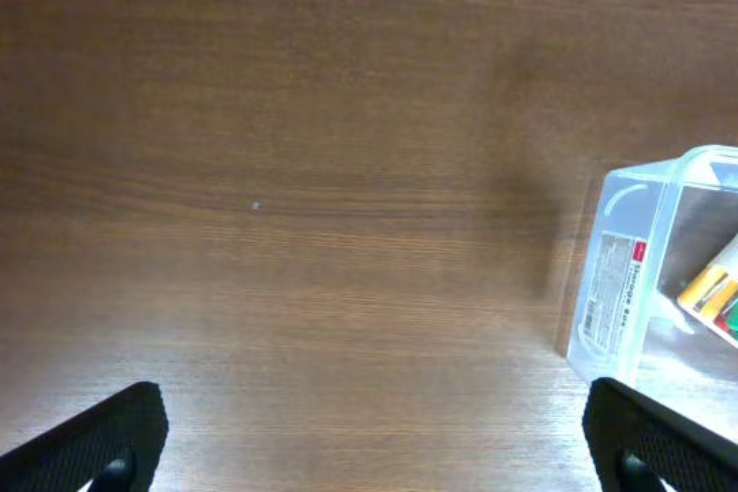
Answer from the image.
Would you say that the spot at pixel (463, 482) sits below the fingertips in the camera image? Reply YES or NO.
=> YES
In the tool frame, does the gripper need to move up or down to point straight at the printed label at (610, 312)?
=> down
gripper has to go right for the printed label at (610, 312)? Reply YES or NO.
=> YES
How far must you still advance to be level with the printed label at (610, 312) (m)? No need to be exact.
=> about 0.18m
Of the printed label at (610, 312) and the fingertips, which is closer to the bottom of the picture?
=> the fingertips
